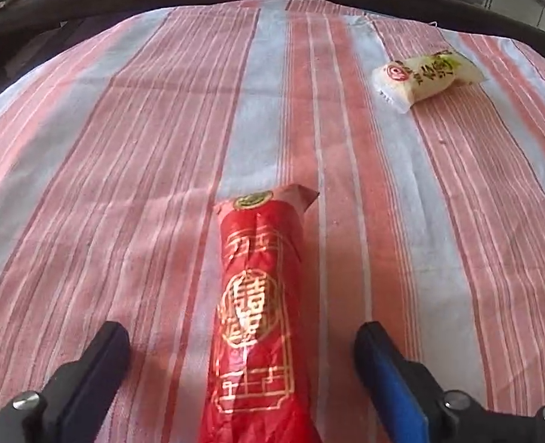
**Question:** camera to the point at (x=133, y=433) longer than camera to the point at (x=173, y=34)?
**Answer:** No.

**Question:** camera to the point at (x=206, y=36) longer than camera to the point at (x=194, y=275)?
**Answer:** Yes.

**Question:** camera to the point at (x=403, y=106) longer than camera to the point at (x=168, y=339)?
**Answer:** Yes.

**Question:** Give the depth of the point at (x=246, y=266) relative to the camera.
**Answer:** 10.4 centimeters.

